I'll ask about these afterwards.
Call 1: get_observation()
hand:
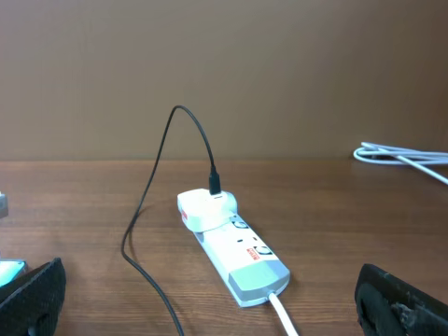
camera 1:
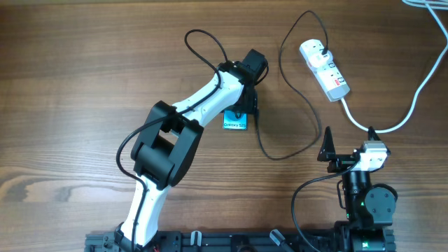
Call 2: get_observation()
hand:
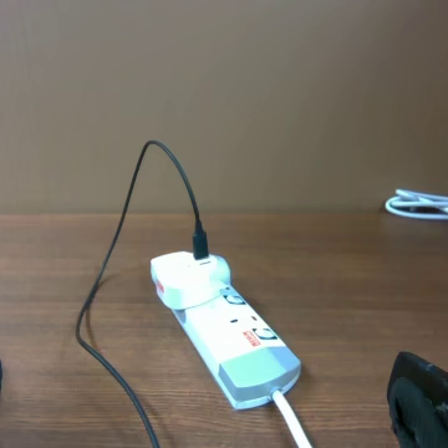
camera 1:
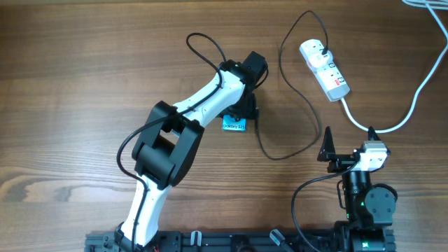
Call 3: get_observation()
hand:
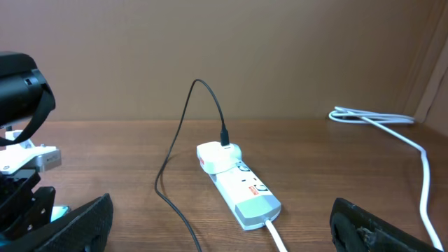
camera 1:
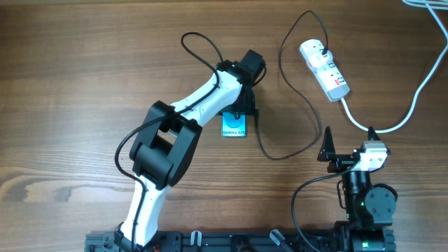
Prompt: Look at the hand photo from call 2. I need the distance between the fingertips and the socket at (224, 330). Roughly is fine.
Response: 10 in.

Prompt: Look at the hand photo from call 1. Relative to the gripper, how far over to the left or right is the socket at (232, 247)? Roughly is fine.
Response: Right 1 in.

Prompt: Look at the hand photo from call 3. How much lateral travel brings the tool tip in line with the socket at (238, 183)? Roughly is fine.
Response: Right 1 in.

